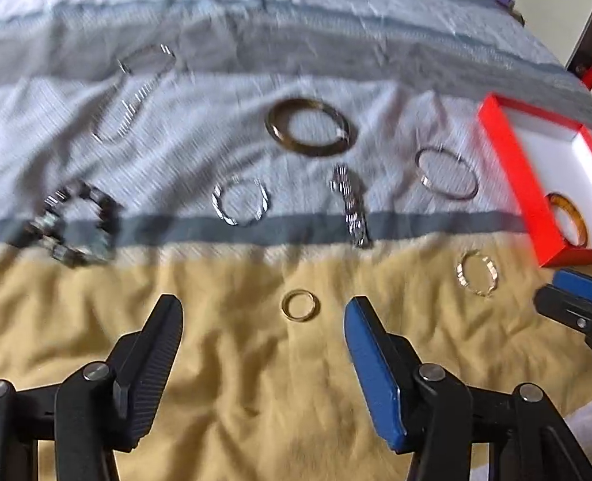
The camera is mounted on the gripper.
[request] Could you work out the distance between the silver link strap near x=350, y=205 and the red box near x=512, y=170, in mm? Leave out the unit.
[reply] 197
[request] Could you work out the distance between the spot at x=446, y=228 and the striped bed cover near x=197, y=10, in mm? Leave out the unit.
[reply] 443
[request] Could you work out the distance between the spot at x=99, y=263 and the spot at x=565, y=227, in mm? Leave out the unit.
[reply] 441
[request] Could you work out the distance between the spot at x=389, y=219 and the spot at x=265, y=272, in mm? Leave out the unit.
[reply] 105
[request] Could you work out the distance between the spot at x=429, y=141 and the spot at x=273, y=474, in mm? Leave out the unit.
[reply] 321
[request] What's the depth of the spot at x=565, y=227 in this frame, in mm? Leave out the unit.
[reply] 313
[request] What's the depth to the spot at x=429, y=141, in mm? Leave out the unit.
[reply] 336
